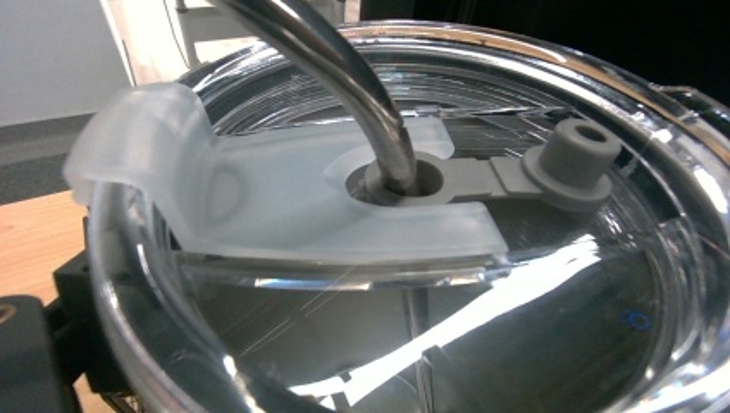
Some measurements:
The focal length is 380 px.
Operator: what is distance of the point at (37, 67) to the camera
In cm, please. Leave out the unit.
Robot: 128.0
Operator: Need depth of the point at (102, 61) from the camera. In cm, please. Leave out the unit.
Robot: 135.6
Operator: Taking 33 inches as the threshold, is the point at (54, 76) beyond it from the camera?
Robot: Yep
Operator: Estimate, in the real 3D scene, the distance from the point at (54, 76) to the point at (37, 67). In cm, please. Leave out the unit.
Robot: 4.8
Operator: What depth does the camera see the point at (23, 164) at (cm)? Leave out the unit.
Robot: 128.7
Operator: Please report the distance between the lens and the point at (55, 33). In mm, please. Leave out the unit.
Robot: 1243
